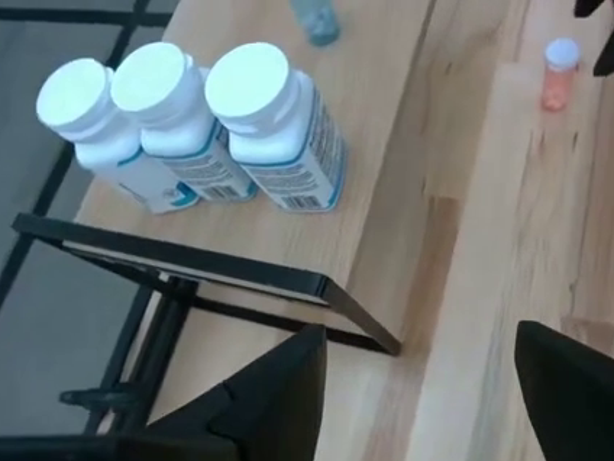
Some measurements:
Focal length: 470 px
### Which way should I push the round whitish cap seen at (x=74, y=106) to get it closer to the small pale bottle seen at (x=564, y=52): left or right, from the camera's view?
Right.

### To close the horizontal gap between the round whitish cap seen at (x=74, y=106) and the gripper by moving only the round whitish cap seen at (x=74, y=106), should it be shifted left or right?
Right.

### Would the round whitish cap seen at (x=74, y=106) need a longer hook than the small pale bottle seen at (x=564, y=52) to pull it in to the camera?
No.

